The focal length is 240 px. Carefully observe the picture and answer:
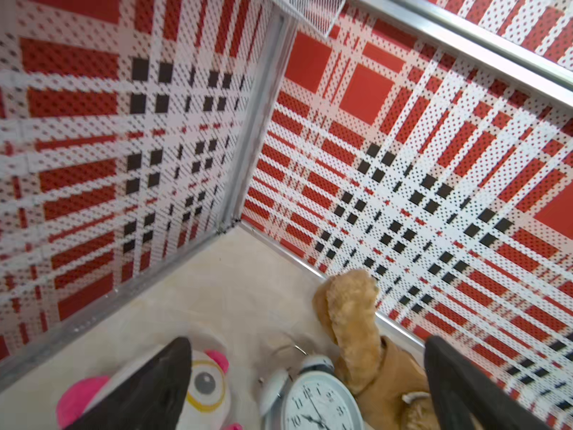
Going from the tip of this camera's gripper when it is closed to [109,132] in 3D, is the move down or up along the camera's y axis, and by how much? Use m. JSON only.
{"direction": "up", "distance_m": 0.131}

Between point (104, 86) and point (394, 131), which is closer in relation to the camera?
point (104, 86)

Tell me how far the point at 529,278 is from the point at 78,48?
677mm

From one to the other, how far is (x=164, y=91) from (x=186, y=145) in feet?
0.305

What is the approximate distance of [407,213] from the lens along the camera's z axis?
0.448 metres

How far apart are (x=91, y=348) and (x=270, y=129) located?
0.419 metres

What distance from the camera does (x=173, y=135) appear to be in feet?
1.138

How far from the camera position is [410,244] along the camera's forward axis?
0.470 metres

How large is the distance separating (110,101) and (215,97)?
155 mm

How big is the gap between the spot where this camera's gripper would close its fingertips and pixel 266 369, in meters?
0.296

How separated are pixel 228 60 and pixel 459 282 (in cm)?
55.4

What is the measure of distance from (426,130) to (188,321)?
46.5 centimetres

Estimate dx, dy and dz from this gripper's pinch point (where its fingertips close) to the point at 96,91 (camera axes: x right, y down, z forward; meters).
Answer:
(-0.182, -0.157, 0.140)

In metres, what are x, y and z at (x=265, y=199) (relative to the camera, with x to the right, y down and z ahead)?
(-0.046, -0.035, 0.574)

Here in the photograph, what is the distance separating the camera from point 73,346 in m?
0.298

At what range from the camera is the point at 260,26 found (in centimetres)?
37.7

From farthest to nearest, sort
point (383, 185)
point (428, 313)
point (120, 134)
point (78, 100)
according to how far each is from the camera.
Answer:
point (428, 313) > point (383, 185) > point (120, 134) > point (78, 100)

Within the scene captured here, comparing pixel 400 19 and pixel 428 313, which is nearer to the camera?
pixel 400 19

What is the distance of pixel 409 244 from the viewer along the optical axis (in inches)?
18.55

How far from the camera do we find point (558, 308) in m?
0.399

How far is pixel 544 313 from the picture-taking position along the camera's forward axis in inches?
16.22

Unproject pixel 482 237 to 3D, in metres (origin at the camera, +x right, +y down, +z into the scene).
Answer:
(0.355, 0.037, 0.409)

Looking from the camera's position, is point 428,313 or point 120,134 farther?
point 428,313

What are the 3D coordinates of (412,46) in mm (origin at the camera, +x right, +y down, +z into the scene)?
(193, -240, 350)

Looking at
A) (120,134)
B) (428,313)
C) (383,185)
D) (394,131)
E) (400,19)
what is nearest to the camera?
(120,134)

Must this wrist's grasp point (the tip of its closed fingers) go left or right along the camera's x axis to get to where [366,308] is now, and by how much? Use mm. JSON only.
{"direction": "right", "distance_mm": 96}

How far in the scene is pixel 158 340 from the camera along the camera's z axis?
0.330m
